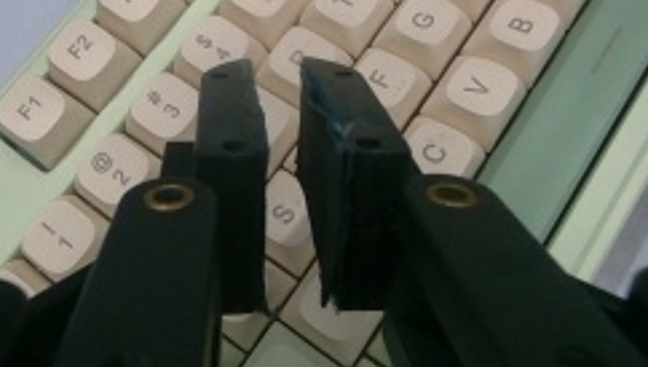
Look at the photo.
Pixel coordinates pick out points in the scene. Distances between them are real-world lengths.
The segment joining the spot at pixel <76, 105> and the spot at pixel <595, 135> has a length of 12 cm.
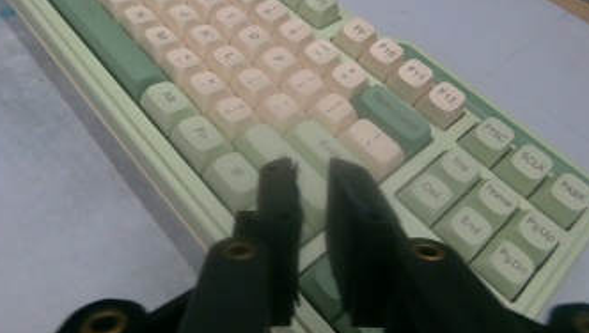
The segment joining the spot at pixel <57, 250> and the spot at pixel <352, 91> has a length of 14 cm.
